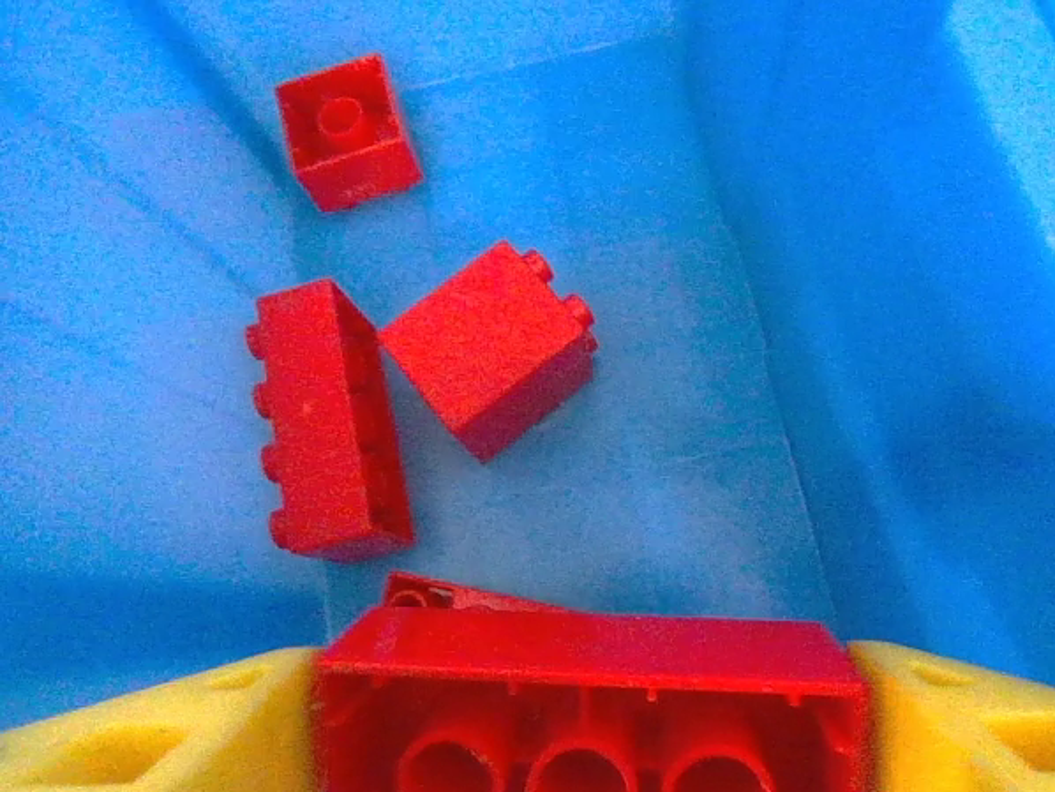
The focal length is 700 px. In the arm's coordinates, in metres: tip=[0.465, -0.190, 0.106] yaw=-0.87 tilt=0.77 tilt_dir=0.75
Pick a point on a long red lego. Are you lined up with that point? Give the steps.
Long red lego: at (591, 725)
Where the gripper would land if lowered straight down: (582, 684)
Error right in the image ≈ 0.002 m
Error up in the image ≈ -0.004 m
Image right, in the arm's axes = (cos(yaw), sin(yaw)) = (cos(-0.87), sin(-0.87)) = (0.645, -0.764)
Image up, in the arm's axes = (-sin(yaw), cos(yaw)) = (0.764, 0.645)
Move = error right × image right + error up × image up = 0.002 × (0.645, -0.764) + (-0.004) × (0.764, 0.645) = (-0.002, -0.004) m
Goal = tip + move = (0.465, -0.190) + (-0.002, -0.004) = (0.463, -0.194) m
Distance to move = √((-0.002)² + (-0.004)²) = 0.004 m
Lined up (within 0.02 m)? 0.004 < 0.02, so yes
